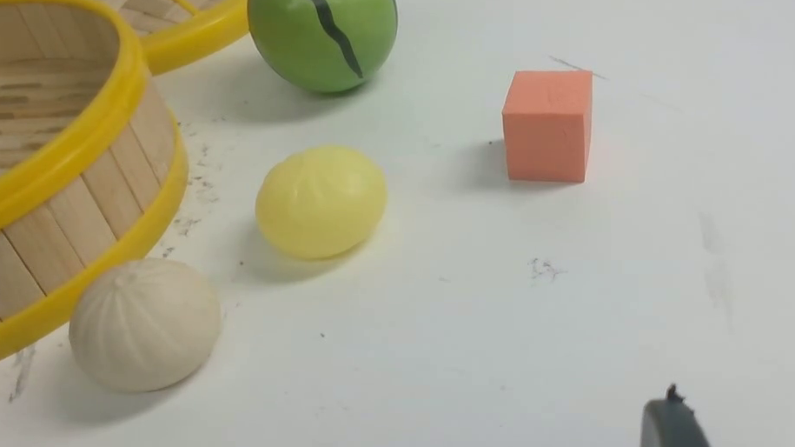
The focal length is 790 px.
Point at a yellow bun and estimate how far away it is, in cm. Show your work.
Pixel: (323, 190)
Edge pixels: (257, 215), (386, 189)
Size in the image = √((386 - 257)² + (215 - 189)²) = 132 px
Real size ≈ 5.3 cm
Distance = focal length · real size / size in the image = 790 · 5.3 / 132 = 31.7 cm
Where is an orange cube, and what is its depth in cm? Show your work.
Pixel: (547, 108)
Edge pixels: (544, 181), (548, 72)
Size in the image = √((548 - 544)² + (181 - 72)²) = 109 px
Real size ≈ 4.6 cm
Distance = focal length · real size / size in the image = 790 · 4.6 / 109 = 33.3 cm
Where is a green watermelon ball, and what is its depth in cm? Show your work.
Pixel: (323, 12)
Edge pixels: (248, 16), (397, 16)
Size in the image = 397 - 248 = 149 px
Real size ≈ 7.1 cm
Distance = focal length · real size / size in the image = 790 · 7.1 / 149 = 37.6 cm
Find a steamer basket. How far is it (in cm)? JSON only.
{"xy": [53, 73], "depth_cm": 41.9}
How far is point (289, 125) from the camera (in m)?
0.41
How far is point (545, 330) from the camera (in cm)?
28.1
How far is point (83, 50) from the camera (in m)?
0.41
